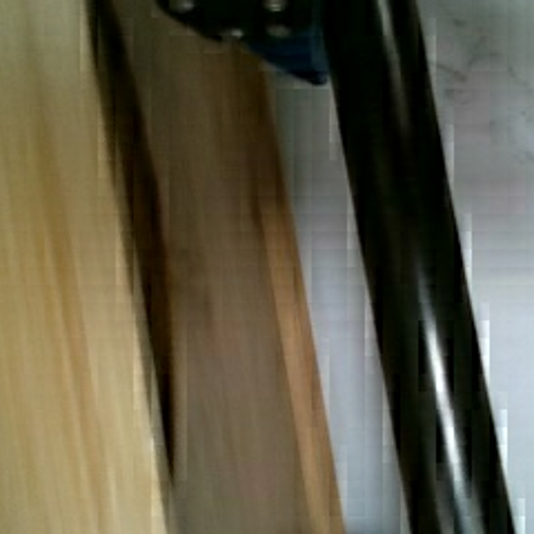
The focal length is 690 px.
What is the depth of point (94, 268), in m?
0.105
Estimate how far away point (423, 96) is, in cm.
14.3
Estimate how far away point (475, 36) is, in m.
0.231
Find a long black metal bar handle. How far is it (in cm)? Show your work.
Position in the image: (443, 421)
Edges: (368, 276), (462, 259)
Size in the image = sqrt((462 - 368)^2 + (276 - 259)^2) = 96 px
Actual size: about 2.0 cm
Depth = focal length * actual size / size in the image = 690 * 2.0 / 96 = 14.4 cm
